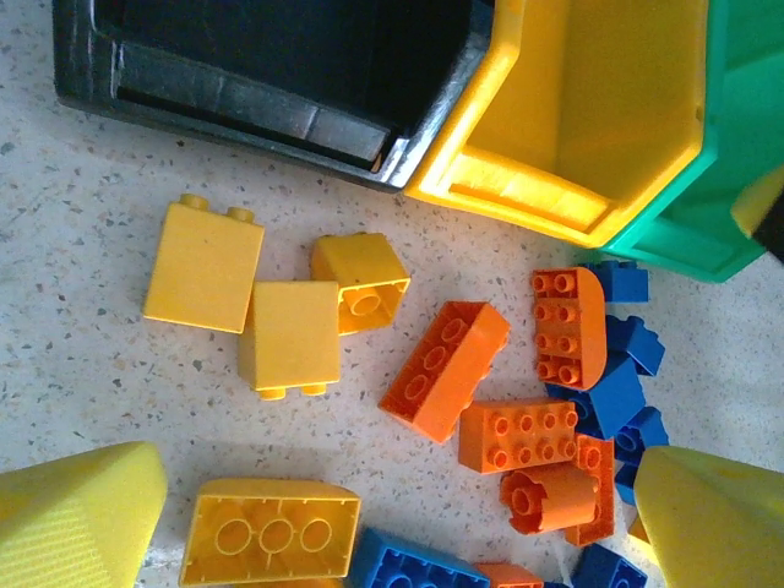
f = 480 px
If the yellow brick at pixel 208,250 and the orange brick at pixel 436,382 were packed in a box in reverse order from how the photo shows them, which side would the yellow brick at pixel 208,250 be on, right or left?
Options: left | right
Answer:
right
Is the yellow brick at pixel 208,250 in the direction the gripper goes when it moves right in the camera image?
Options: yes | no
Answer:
no
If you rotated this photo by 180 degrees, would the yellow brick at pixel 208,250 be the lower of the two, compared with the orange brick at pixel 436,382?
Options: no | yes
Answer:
yes
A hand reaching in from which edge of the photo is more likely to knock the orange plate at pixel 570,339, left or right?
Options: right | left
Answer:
right
